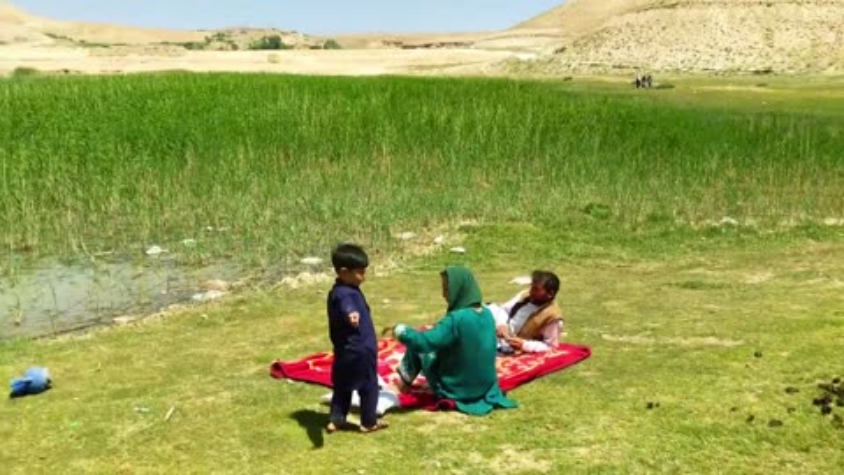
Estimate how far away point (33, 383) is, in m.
6.898
